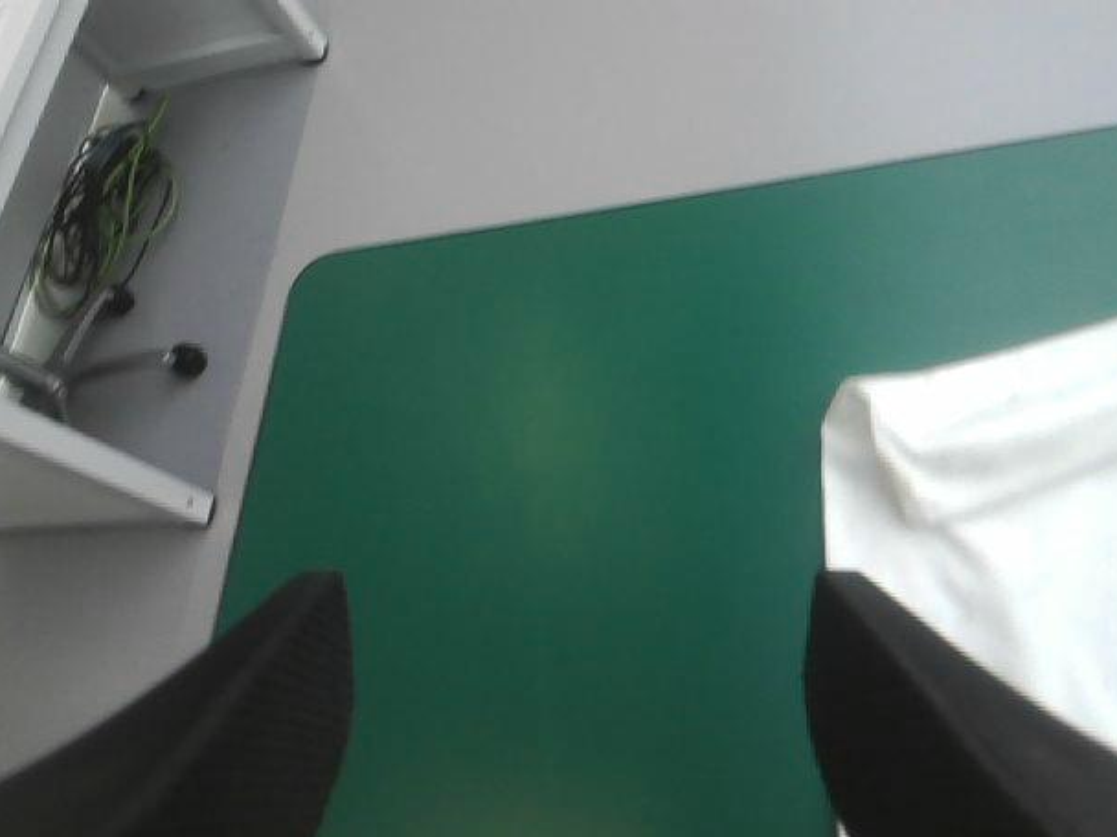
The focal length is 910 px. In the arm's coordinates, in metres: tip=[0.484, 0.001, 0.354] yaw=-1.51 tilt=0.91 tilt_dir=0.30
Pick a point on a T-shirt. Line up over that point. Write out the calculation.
T-shirt: pixel (1024, 533)
Spot straight below the gripper: (811, 813)
Gap right in the image ≈ 0.101 m
Gap up in the image ≈ 0.098 m
Image right, in the arm's axes = (cos(yaw), sin(yaw)) = (cos(-1.51), sin(-1.51)) = (0.061, -0.998)
Image up, in the arm's axes = (-sin(yaw), cos(yaw)) = (0.998, 0.061)
Move = gap right · image right + gap up · image up = 0.101 · (0.061, -0.998) + 0.098 · (0.998, 0.061) = (0.104, -0.095) m
New position = tip + move = (0.484, 0.001) + (0.104, -0.095) = (0.588, -0.094) m
Length of the move = √(0.104² + (-0.095)²) = 0.141 m
Lined up to begin with (within 0.02 m)? 0.141 ≥ 0.02, so no
